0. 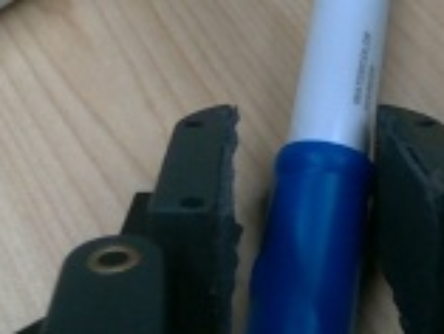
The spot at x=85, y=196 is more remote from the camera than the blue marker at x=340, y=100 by 2.4 cm.
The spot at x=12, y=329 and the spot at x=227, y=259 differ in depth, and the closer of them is the spot at x=227, y=259.
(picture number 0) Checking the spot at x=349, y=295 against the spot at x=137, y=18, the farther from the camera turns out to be the spot at x=137, y=18.
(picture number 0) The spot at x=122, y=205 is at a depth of 11.4 cm.
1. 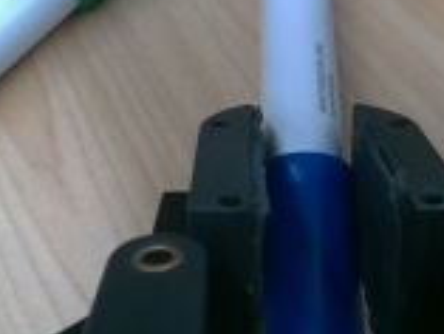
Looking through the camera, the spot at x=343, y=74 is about 13.6 cm away.
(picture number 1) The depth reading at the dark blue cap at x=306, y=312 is 8.3 cm.
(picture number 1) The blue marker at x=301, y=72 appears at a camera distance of 10.2 cm.
